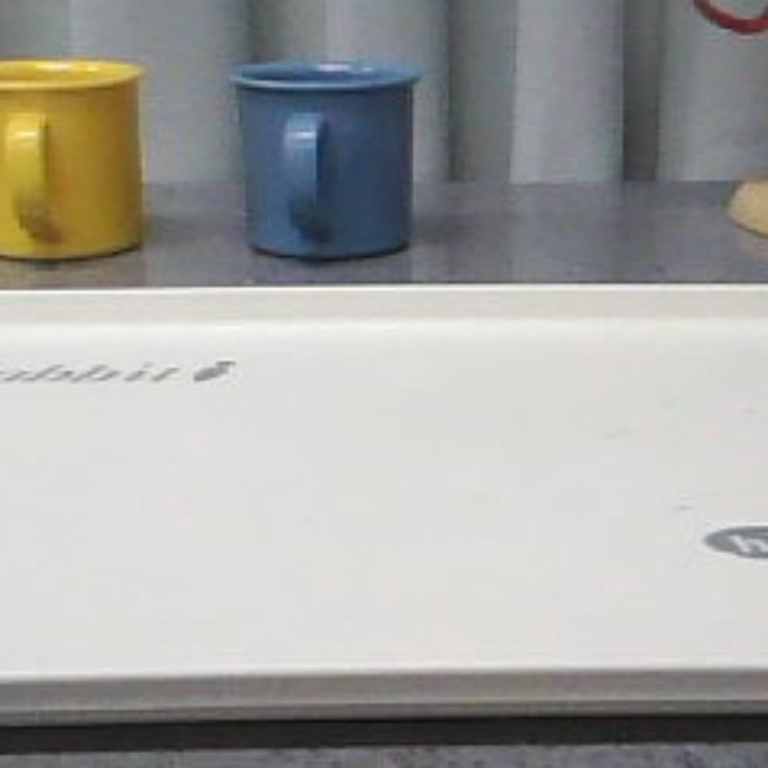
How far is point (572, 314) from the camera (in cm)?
50.8
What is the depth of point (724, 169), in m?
0.780
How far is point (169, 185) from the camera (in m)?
0.777
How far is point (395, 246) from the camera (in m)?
0.625
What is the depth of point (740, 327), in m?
0.507
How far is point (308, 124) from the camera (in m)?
0.589
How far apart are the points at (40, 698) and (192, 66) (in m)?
0.567
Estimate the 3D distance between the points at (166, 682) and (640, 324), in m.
0.283
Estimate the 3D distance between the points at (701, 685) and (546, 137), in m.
0.552
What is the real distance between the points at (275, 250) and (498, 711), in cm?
38.8
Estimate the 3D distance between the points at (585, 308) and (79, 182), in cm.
21.6
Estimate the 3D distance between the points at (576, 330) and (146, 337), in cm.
13.6
